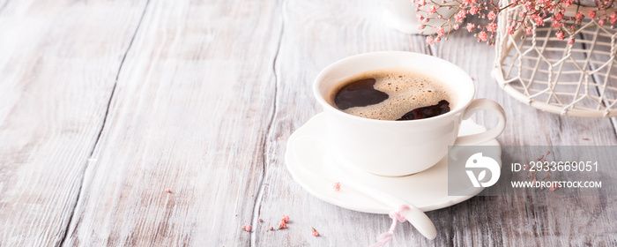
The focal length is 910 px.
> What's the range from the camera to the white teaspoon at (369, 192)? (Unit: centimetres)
I'd say 59.4 cm.
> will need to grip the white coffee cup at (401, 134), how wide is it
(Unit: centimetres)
I'd estimate 8.1 cm.
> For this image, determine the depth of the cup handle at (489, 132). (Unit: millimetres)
617 mm.
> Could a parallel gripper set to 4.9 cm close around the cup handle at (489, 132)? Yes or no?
yes
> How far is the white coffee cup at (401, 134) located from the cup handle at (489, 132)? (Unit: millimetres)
roughly 74 mm
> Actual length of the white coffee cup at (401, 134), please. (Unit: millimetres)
Maybe 118 mm.
